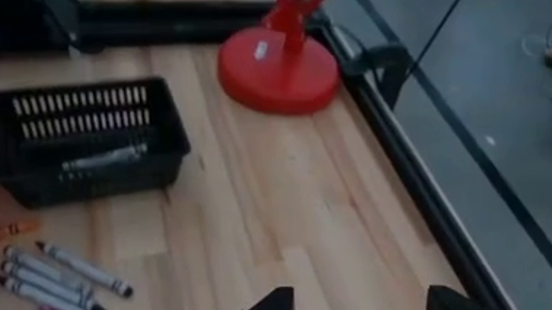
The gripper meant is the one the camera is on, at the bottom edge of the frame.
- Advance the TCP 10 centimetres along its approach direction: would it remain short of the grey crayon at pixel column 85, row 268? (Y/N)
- Y
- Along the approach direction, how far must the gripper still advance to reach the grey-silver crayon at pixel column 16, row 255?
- approximately 9.6 inches
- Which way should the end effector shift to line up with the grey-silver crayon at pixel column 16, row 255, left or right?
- left
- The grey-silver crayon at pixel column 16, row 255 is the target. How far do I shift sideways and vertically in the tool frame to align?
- left: 9.9 inches, down: 3.8 inches
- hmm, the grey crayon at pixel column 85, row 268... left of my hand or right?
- left
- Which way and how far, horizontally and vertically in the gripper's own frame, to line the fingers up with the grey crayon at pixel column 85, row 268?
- left: 7.7 inches, down: 4.2 inches
